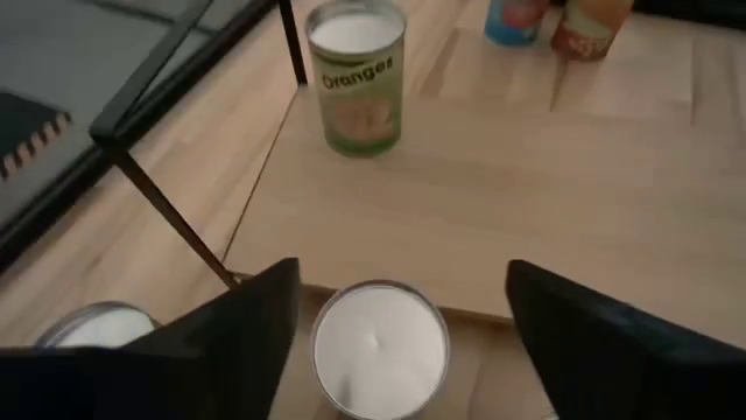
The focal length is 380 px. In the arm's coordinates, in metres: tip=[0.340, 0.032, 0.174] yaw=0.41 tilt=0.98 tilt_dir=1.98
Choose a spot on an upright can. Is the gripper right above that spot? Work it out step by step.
Upright can: pixel (379, 345)
Going straight down, the gripper lands at: (398, 363)
Error right in the image: about -0.008 m
Error up in the image: about 0.008 m
Image right, in the arm's axes = (cos(yaw), sin(yaw)) = (cos(0.41), sin(0.41)) = (0.917, 0.399)
Image up, in the arm's axes = (-sin(yaw), cos(yaw)) = (-0.399, 0.917)
Move = error right * image right + error up * image up = -0.008 * (0.917, 0.399) + 0.008 * (-0.399, 0.917) = (-0.011, 0.004) m
Goal = tip + move = (0.340, 0.032) + (-0.011, 0.004) = (0.329, 0.036) m
Length of the move = sqrt((-0.011)^2 + 0.004^2) = 0.012 m
Lined up (within 0.02 m)? 0.012 < 0.02, so yes
